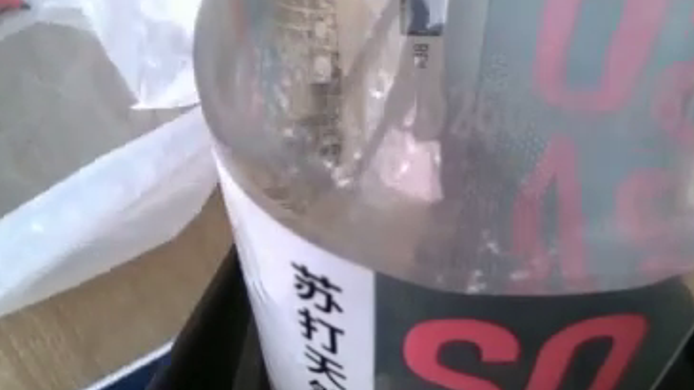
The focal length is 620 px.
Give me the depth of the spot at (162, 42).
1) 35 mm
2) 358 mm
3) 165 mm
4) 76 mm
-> 2) 358 mm
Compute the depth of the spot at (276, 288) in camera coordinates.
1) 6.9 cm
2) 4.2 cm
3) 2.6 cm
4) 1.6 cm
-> 1) 6.9 cm
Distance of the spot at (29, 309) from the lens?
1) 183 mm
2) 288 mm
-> 2) 288 mm
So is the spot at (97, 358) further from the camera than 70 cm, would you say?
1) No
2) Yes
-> 1) No
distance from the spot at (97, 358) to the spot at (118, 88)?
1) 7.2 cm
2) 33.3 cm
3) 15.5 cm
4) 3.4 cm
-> 3) 15.5 cm
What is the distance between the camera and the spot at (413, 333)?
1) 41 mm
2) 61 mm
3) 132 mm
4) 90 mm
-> 2) 61 mm
